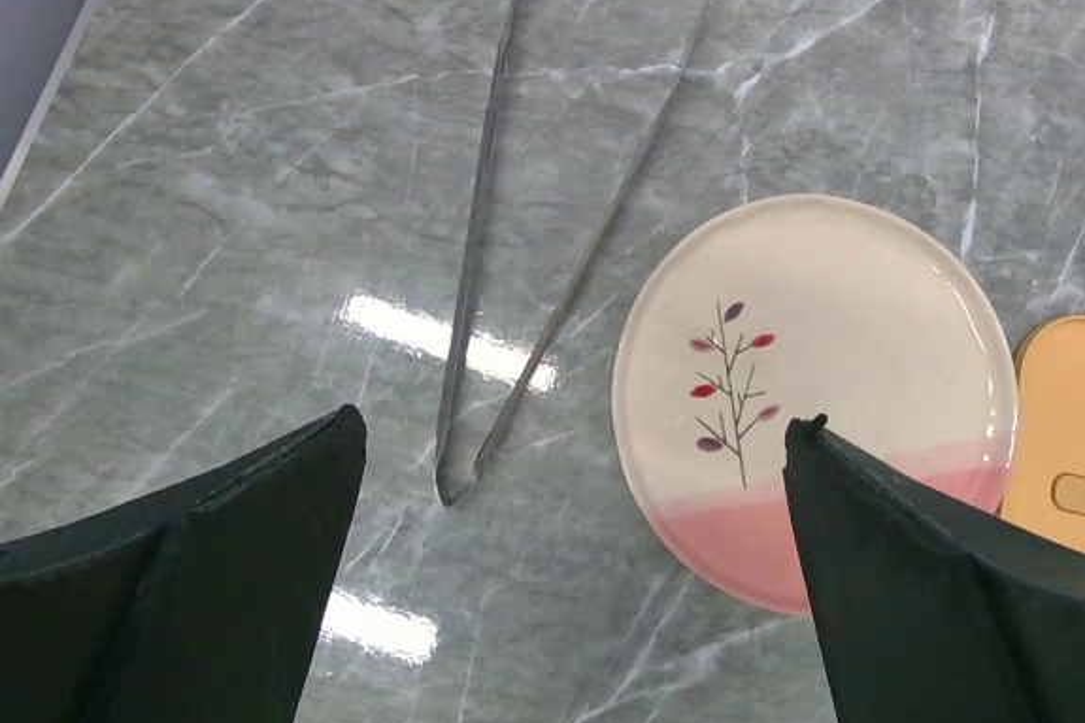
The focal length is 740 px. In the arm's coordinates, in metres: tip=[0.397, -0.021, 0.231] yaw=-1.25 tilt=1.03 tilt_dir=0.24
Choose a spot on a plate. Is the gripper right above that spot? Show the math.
Plate: at (850, 321)
Spot straight below the gripper: (529, 443)
Gap right in the picture ≈ 0.162 m
Gap up in the picture ≈ 0.063 m
Picture right, in the arm's axes = (cos(yaw), sin(yaw)) = (cos(-1.25), sin(-1.25)) = (0.315, -0.949)
Picture up, in the arm's axes = (-sin(yaw), cos(yaw)) = (0.949, 0.315)
Move = gap right × picture right + gap up × picture up = 0.162 × (0.315, -0.949) + 0.063 × (0.949, 0.315) = (0.111, -0.134) m
Target = tip + move = (0.397, -0.021) + (0.111, -0.134) = (0.508, -0.155) m
Length of the move = √(0.111² + (-0.134)²) = 0.174 m
Lined up (within 0.02 m)? 0.174 ≥ 0.02, so no
